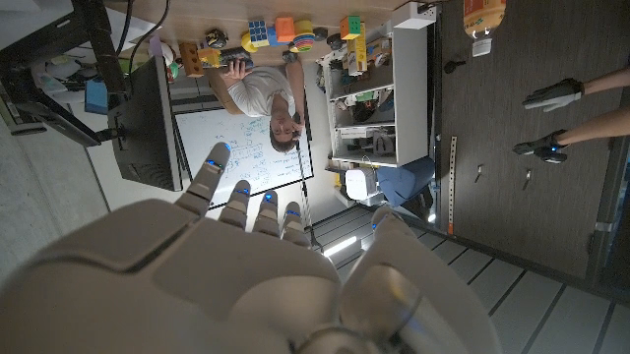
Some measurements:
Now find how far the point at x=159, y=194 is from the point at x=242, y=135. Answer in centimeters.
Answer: ~88.2 centimeters
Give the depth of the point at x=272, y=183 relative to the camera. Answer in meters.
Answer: ~2.268 meters
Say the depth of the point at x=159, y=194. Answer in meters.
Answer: ~1.957 meters
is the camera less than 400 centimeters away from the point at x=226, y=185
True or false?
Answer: true
